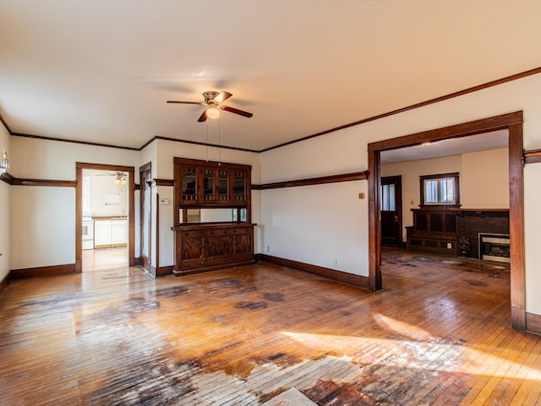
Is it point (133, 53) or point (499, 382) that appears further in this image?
point (133, 53)

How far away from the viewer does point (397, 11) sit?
214cm

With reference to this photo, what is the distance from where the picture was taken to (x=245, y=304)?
156 inches

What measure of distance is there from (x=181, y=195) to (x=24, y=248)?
123 inches

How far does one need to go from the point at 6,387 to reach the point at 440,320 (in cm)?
429

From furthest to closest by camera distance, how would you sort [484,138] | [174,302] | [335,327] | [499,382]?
1. [484,138]
2. [174,302]
3. [335,327]
4. [499,382]

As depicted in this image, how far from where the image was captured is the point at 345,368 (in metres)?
2.40

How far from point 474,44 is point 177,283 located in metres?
5.22

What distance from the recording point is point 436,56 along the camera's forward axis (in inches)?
110

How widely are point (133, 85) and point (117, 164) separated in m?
3.72

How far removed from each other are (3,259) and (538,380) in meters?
7.11

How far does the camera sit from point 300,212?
6105 millimetres

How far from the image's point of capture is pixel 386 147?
4473mm

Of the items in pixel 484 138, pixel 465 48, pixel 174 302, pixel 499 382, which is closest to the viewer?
pixel 499 382

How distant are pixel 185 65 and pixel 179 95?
799 millimetres

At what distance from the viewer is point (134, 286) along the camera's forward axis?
16.1 ft

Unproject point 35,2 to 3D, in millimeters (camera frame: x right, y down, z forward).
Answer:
(-1664, -1421, 1990)

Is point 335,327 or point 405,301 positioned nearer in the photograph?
point 335,327

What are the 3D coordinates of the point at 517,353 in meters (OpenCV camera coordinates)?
(2.29, 1.40, 2.63)

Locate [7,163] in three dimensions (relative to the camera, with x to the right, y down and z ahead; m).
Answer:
(-4.09, -0.62, 4.35)

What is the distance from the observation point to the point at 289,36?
2.45 m

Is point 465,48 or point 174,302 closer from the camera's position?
point 465,48

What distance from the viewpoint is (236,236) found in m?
6.56
